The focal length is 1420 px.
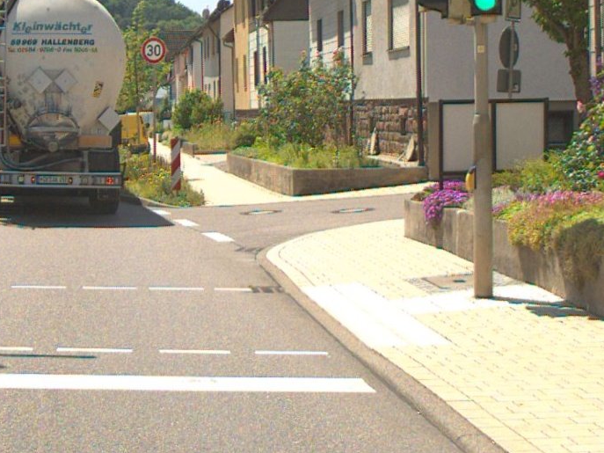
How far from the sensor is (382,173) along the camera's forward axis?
94.5ft

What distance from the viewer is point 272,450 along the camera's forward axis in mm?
7016

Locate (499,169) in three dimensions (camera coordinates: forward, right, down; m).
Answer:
(18.19, 2.46, -0.69)

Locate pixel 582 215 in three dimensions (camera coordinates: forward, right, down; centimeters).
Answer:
(1215, 231, -9)

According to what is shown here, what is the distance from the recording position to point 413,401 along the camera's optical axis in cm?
839

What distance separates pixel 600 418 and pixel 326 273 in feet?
24.3

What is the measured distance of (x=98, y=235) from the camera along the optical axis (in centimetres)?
2008

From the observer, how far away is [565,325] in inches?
426

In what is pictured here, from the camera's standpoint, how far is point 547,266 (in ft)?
42.0

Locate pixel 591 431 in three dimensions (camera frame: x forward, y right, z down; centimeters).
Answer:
(736, 143, 96)

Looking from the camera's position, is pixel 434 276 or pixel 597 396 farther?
pixel 434 276

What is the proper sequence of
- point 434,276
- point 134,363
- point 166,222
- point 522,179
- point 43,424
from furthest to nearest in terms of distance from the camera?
point 166,222, point 522,179, point 434,276, point 134,363, point 43,424

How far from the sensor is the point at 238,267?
16.1m

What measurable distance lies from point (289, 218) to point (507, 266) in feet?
29.6

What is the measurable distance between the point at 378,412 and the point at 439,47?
21139 millimetres

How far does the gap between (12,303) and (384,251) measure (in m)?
5.52

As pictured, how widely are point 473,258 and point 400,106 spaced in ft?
54.3

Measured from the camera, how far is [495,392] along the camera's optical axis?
8.34 meters

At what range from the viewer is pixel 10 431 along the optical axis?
7177 mm

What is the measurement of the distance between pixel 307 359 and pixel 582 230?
3.02 m

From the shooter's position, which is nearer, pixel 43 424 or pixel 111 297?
pixel 43 424

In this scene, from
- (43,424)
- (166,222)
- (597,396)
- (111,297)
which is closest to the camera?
(43,424)

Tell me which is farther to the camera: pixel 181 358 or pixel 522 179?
pixel 522 179
